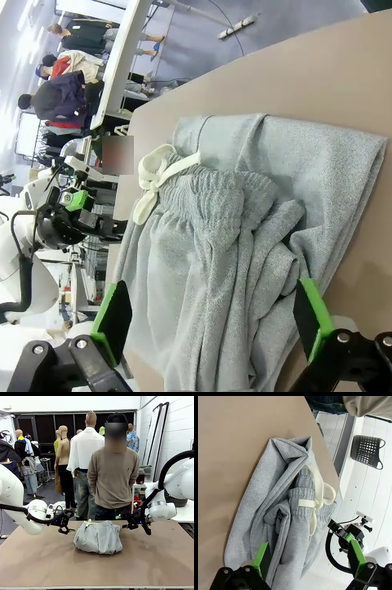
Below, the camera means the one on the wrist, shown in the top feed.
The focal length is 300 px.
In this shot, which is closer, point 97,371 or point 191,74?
point 97,371

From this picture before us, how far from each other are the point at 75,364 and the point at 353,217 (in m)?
0.172

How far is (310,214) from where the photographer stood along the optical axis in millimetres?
196

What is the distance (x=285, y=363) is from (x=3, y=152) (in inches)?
256.39

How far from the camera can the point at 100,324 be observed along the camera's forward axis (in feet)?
0.343

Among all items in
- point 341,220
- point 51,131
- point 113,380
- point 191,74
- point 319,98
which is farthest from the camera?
point 51,131

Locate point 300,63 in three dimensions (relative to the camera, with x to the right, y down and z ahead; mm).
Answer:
(93, -122, 240)

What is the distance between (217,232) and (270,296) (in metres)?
0.057

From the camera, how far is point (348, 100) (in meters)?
0.189

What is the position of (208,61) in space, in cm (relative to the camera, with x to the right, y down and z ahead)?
(9.5, -115.3, 237.5)

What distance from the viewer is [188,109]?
45.1 centimetres

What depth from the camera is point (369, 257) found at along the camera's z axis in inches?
6.35

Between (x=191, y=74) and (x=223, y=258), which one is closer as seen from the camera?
(x=223, y=258)

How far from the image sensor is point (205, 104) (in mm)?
400

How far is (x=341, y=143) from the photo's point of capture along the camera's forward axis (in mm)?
176

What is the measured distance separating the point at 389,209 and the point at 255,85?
20.0cm

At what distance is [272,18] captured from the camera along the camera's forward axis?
5.398ft

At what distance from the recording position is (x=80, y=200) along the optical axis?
1.448 ft

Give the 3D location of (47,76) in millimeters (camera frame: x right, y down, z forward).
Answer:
(-1923, -1541, 3289)

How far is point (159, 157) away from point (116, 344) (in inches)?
10.60

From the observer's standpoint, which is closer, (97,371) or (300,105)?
(97,371)

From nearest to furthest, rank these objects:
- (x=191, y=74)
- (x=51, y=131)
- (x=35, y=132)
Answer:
1. (x=191, y=74)
2. (x=51, y=131)
3. (x=35, y=132)

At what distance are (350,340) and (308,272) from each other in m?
0.104
